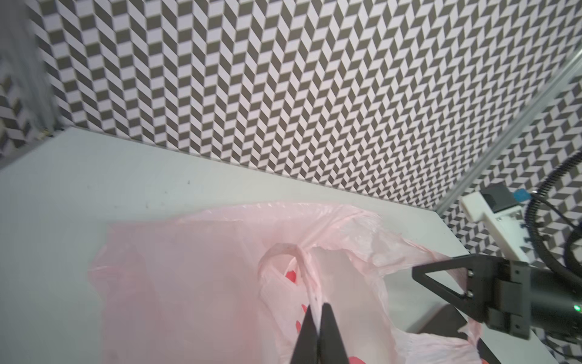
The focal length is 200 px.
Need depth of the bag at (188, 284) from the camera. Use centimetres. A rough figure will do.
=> around 30cm
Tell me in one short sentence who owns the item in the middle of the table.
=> I can't tell who owns it from a photo.
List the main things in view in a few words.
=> pink plastic bag, robot grippers, pale table, checkered walls
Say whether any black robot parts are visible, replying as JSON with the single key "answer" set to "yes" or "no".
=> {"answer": "yes"}
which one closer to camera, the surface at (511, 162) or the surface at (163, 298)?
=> the surface at (163, 298)
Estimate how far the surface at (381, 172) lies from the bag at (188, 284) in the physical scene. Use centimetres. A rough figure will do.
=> around 62cm
